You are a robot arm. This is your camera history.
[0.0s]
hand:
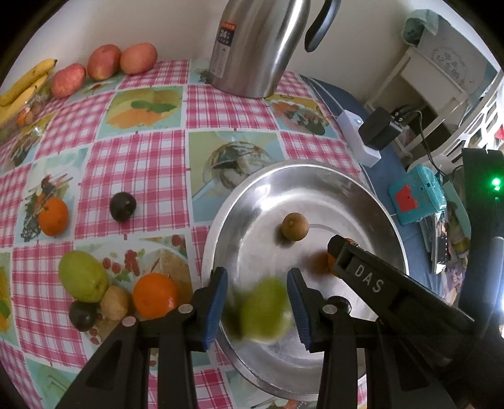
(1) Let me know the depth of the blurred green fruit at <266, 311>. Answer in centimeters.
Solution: 10.9
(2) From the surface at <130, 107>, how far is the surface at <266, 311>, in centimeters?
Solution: 29.4
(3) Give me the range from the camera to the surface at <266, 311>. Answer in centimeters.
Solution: 10.9
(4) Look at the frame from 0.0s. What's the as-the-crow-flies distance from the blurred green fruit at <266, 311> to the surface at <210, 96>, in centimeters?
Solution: 28.7
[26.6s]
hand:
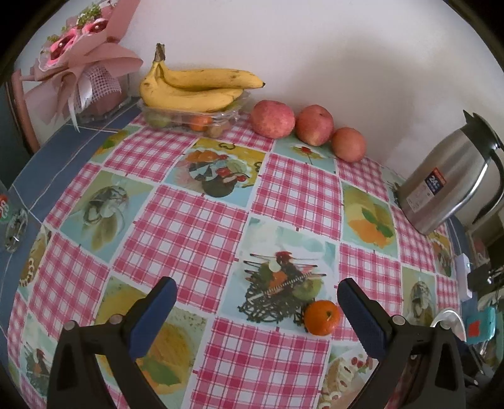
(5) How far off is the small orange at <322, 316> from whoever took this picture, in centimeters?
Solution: 15.6
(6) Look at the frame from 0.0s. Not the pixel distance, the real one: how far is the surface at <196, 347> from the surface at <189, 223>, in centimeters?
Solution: 11.9
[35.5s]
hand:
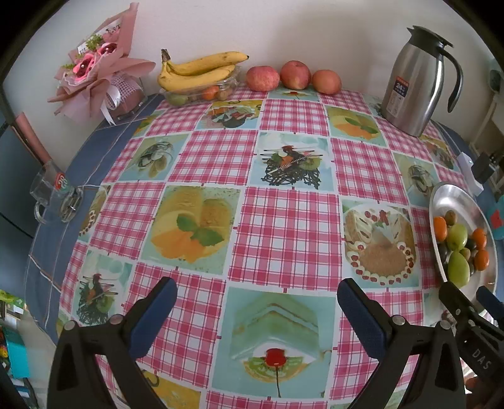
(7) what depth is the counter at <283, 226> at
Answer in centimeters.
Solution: 22.5
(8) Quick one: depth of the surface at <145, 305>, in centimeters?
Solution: 7.2
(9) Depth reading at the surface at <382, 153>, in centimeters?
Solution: 27.6
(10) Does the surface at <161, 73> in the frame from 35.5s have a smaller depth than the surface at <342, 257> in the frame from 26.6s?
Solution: no
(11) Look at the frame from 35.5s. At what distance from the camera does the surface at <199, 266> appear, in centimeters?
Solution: 20.8
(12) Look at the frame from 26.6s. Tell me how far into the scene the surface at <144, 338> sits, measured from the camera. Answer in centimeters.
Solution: 6.4
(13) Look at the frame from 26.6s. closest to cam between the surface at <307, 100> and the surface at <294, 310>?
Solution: surface at <294, 310>
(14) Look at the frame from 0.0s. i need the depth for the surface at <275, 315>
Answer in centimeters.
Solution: 11.0
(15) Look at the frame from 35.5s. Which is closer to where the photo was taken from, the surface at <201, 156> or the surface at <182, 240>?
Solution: surface at <182, 240>
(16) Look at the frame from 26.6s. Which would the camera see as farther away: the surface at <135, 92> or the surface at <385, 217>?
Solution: surface at <135, 92>
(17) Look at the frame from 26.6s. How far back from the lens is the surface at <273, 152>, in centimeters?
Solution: 30.4
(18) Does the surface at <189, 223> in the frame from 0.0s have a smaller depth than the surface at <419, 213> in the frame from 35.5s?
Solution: yes
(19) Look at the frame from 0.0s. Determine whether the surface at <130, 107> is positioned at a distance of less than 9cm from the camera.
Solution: no
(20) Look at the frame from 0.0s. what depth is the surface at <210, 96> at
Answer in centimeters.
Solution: 24.1
